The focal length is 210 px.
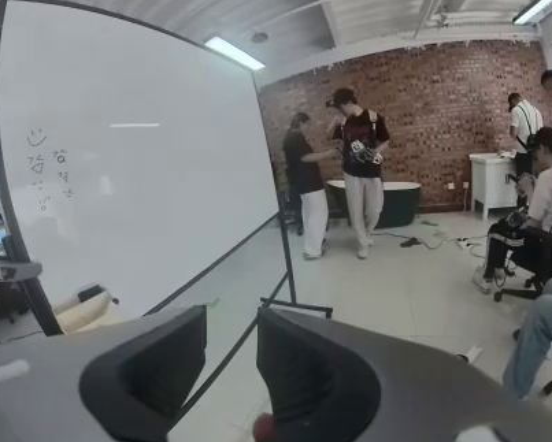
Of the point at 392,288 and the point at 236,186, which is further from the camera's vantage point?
the point at 392,288

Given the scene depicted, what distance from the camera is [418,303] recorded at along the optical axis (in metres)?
1.35

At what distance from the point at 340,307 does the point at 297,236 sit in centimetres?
148.8

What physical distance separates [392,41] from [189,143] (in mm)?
3299

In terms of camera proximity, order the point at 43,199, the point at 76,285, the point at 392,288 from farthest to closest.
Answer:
the point at 392,288, the point at 76,285, the point at 43,199

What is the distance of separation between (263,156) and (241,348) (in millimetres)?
1196

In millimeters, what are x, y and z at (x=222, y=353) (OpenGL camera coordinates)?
(-315, -867, -1201)

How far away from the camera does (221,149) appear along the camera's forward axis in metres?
0.73

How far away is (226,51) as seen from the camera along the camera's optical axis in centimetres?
176.7

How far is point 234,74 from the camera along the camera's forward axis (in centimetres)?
84.1

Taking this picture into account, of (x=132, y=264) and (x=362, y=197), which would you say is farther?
(x=362, y=197)

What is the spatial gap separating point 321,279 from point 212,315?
983 mm

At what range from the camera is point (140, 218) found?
0.43 metres

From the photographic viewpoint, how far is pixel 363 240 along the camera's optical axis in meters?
2.12

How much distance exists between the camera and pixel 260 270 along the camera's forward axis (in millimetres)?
2191

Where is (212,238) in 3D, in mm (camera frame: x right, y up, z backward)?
(-207, -61, -671)

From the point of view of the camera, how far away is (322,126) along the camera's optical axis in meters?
2.98

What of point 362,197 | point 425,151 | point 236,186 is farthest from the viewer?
point 425,151

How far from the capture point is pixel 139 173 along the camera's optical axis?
0.42 meters

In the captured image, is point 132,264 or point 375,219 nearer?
point 132,264

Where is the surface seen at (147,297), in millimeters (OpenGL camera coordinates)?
(-307, -194, -434)

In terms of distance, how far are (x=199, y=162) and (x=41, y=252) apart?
49.7cm

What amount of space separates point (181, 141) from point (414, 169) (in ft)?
10.32
